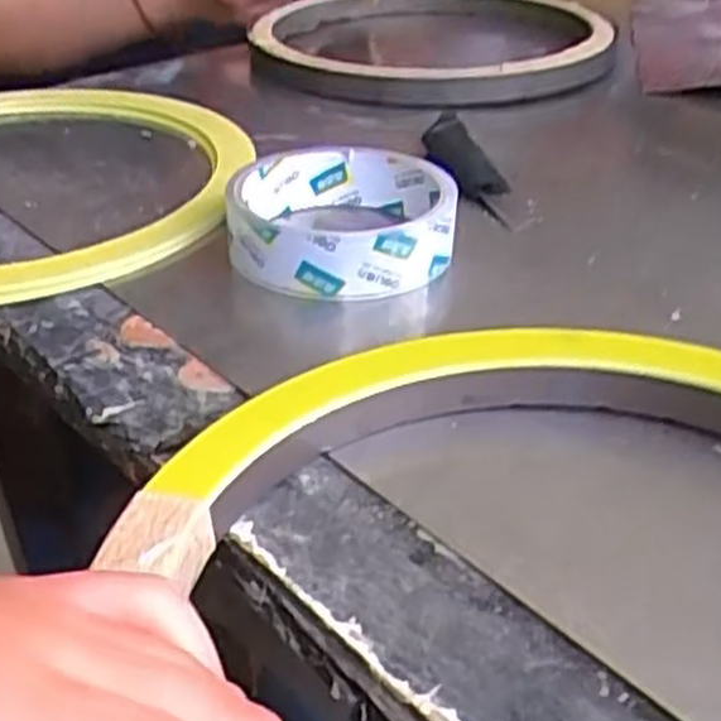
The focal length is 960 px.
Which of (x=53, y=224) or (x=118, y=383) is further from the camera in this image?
(x=53, y=224)

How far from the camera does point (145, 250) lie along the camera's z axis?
37.4cm

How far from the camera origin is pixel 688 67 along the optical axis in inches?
21.95

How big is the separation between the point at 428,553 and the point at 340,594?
0.026 m

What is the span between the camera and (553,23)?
2.279 feet

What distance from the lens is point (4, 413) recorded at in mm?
482

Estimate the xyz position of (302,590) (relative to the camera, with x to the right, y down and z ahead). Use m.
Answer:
(-0.014, 0.056, 0.231)

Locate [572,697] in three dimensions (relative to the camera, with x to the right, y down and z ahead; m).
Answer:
(0.046, 0.073, 0.207)

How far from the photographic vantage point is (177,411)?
0.294 meters

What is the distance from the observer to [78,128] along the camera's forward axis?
18.71 inches

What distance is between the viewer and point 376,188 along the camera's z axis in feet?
1.321

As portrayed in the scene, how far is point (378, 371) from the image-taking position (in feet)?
0.917

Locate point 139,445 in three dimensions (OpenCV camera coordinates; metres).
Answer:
(-0.064, 0.025, 0.278)

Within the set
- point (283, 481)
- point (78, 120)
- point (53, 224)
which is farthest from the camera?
point (78, 120)

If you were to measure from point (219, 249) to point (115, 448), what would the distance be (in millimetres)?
122

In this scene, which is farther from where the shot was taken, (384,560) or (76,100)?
(76,100)

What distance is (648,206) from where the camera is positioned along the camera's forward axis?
409 millimetres

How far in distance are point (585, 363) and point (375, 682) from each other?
0.394ft

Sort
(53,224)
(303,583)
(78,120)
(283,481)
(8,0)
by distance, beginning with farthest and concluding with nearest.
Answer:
(8,0)
(78,120)
(53,224)
(283,481)
(303,583)

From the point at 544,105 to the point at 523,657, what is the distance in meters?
0.382

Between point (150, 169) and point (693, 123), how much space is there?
0.278m

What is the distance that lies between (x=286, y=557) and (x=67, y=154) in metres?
0.285

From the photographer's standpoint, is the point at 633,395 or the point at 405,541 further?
the point at 633,395
